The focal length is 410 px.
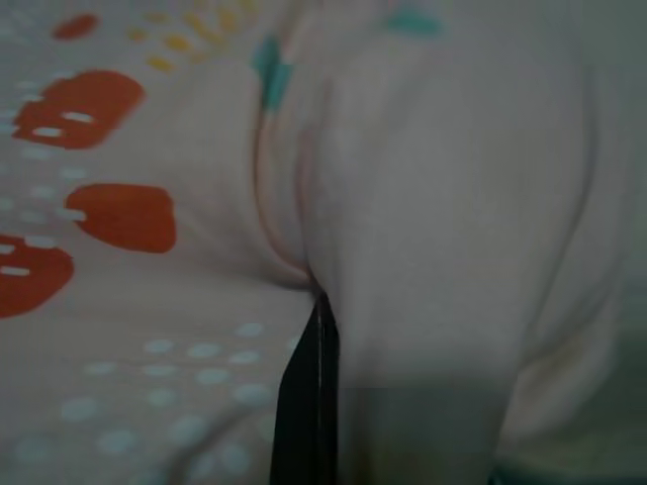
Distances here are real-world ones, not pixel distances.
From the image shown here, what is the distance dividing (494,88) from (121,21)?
0.12 metres

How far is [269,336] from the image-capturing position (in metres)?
0.10

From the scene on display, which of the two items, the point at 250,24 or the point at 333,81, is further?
the point at 250,24

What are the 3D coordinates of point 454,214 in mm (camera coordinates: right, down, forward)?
(23, -4, 69)

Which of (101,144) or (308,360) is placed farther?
(101,144)

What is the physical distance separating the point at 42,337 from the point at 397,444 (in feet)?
0.27

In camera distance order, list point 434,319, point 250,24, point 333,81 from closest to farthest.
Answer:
point 434,319 → point 333,81 → point 250,24

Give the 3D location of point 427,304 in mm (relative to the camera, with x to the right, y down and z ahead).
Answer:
(17, 11, 67)

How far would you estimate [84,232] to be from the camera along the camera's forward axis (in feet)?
0.34

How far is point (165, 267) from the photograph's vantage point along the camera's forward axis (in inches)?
4.11

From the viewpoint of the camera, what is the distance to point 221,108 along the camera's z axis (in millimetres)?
108

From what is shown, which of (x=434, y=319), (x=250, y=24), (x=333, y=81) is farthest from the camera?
(x=250, y=24)

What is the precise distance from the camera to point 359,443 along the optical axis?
0.07 metres

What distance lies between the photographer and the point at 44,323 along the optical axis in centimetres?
9.8

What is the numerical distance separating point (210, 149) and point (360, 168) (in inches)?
1.81

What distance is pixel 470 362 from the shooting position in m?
0.07

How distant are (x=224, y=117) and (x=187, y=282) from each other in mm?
43

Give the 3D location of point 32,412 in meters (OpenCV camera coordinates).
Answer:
(-0.059, 0.036, 0.085)

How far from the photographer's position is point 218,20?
127mm

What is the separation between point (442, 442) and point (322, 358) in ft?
0.07

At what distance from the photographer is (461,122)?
78 mm

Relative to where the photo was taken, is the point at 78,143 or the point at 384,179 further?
the point at 78,143
